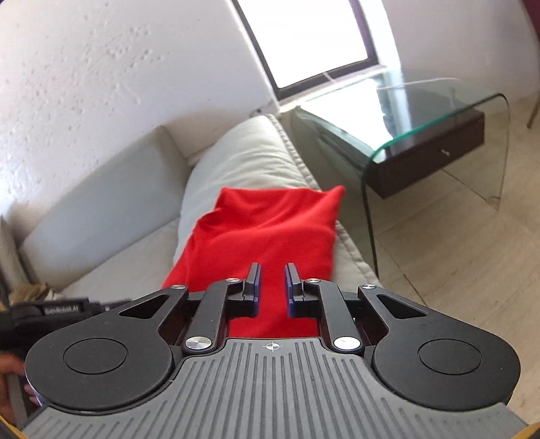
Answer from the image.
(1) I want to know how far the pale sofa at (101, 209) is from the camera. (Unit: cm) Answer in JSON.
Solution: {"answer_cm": 65.3}
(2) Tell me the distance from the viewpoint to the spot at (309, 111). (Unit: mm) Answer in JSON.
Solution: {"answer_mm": 725}
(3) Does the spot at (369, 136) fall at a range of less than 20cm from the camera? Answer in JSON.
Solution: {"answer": false}
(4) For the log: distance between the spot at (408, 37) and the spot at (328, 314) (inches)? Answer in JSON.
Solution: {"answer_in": 41.4}
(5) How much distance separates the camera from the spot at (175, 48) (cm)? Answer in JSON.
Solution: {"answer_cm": 58.8}
